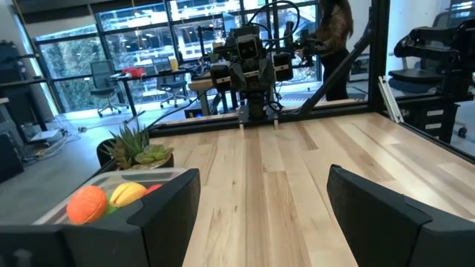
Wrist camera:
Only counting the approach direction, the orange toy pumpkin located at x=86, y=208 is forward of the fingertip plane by 17.3 centimeters.
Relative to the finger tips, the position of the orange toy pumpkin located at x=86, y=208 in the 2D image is lower.
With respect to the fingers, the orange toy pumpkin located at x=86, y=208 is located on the left.
